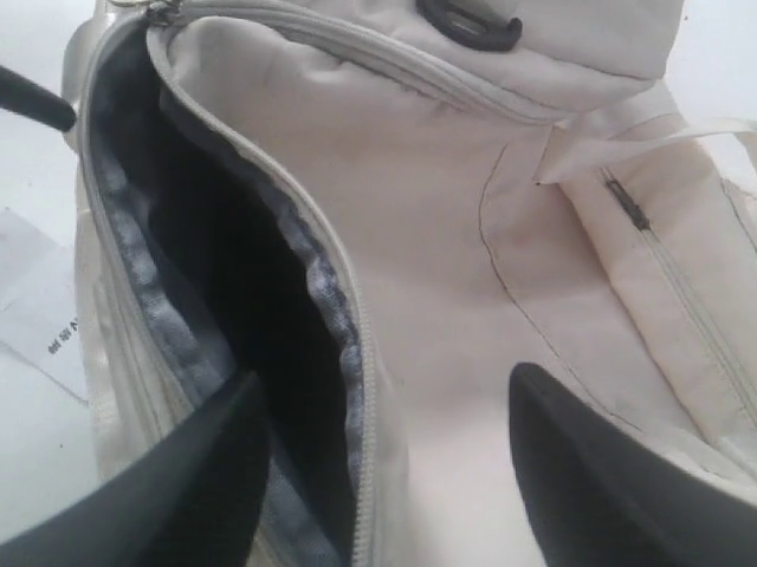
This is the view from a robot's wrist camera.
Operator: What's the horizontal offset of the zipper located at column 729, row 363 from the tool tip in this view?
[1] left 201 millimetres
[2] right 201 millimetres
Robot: [2] right 201 millimetres
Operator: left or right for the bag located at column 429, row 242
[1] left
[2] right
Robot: [2] right
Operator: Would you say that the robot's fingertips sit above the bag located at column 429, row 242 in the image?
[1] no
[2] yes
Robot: [1] no
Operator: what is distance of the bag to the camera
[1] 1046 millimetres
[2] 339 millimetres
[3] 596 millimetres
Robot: [2] 339 millimetres
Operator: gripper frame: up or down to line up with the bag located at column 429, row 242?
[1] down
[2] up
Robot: [1] down
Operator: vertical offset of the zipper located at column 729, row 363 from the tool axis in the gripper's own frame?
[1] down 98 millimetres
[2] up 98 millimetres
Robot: [1] down 98 millimetres
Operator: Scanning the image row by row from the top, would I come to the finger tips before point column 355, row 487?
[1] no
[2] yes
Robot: [2] yes
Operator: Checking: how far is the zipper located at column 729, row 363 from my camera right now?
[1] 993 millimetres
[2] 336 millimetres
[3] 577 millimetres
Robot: [2] 336 millimetres
